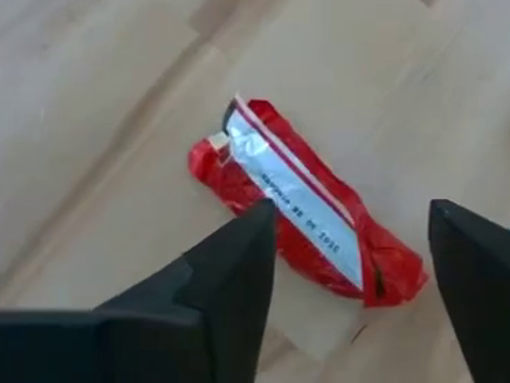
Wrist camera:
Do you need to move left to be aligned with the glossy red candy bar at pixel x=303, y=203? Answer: yes
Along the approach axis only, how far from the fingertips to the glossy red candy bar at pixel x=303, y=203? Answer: 0.023 meters more.
